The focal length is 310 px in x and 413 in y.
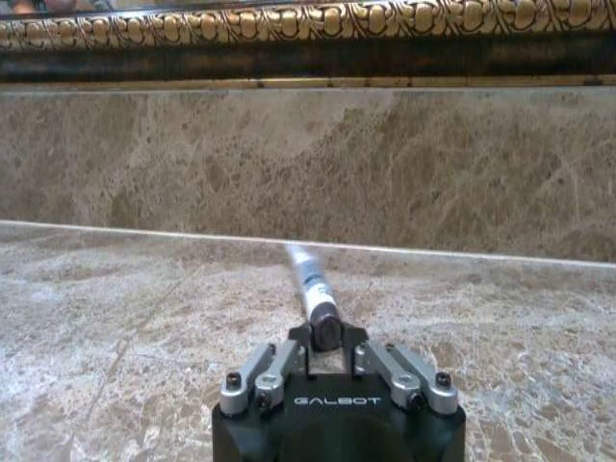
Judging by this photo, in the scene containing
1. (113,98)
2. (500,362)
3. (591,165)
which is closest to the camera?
(500,362)

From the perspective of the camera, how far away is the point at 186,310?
0.25 m

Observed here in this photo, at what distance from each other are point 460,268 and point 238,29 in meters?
0.27

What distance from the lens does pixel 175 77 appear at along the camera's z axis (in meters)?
0.33

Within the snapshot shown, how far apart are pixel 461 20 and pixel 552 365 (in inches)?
8.20

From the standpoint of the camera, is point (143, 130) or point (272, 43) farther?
point (143, 130)

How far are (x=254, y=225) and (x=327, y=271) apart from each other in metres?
0.10

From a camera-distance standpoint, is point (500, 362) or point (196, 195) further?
point (196, 195)

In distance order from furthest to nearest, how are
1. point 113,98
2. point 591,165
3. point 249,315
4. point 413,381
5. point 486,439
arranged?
point 113,98 > point 591,165 > point 249,315 > point 486,439 > point 413,381

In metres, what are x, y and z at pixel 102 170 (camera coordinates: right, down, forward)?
(-0.246, -0.061, 0.368)

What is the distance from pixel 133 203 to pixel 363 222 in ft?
0.89

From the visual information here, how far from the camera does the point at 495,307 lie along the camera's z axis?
25.1 cm

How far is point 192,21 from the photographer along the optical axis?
296 mm

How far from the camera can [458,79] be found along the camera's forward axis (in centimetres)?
28.4

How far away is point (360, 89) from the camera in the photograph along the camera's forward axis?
29.8 cm

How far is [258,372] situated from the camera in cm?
14.1

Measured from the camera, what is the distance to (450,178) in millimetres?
305

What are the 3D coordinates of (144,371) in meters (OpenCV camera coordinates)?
(-0.107, 0.064, 0.202)

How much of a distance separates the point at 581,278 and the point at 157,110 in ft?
1.44

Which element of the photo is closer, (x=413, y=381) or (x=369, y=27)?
(x=413, y=381)

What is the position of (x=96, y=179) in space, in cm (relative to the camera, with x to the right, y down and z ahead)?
(-25.7, -5.4, 37.3)

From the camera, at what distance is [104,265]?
0.32m

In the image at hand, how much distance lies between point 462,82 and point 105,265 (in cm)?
37.1
